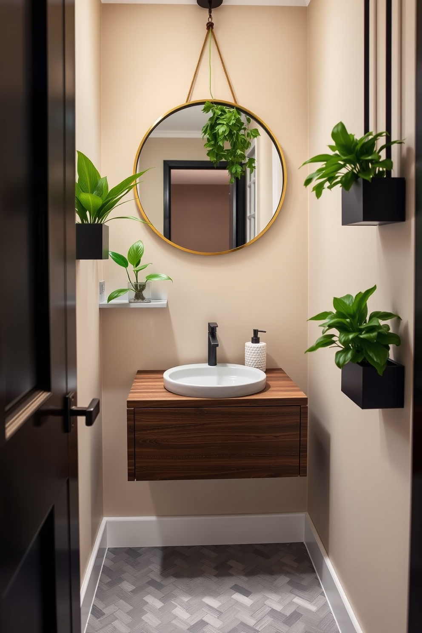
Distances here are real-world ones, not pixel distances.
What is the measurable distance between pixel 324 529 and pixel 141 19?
90.4 inches

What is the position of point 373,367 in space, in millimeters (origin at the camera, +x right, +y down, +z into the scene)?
(399, 126, 1270)

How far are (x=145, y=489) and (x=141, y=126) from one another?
1644 millimetres

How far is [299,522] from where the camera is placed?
240 cm

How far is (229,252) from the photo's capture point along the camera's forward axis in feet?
7.59

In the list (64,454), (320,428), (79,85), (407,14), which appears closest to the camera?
(64,454)

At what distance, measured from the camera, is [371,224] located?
139 cm

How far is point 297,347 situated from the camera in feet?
7.86

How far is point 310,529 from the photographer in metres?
2.29

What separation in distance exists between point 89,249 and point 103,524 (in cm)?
135

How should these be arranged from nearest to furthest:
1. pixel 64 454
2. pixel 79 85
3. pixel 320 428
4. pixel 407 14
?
pixel 64 454 → pixel 407 14 → pixel 79 85 → pixel 320 428

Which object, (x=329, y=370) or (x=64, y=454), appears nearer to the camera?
(x=64, y=454)

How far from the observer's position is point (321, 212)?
2.10m

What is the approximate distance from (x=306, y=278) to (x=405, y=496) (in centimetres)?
127

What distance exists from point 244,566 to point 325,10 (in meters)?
2.28

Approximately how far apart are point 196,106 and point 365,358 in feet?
4.86

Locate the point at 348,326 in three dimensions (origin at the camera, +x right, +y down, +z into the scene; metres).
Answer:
(0.35, 0.03, 1.31)

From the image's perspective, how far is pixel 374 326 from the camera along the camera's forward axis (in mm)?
1273

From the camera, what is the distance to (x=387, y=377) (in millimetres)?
1262

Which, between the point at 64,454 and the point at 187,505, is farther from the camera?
the point at 187,505

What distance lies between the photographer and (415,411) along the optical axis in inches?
46.9

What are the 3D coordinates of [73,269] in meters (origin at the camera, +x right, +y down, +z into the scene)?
(-0.28, -0.10, 1.05)

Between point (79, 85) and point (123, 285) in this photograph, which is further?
point (123, 285)
